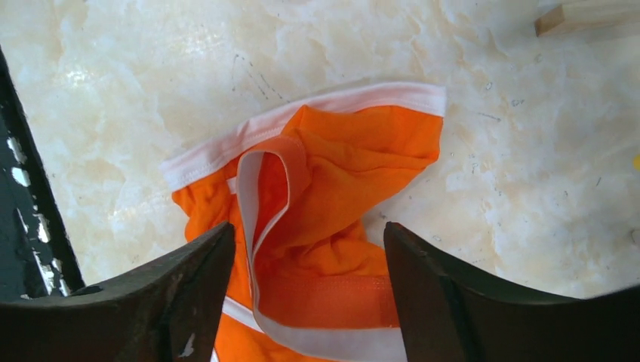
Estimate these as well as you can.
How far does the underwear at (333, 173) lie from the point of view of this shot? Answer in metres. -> 0.175 m
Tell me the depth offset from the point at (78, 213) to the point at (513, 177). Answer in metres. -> 0.046 m
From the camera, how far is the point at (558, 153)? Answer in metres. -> 0.243 m
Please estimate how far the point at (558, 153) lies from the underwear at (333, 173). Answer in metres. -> 0.186 m
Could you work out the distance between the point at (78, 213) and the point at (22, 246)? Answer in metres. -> 0.035 m
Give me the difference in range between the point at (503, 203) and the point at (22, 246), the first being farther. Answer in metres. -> 0.050 m
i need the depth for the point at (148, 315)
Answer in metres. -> 0.072 m
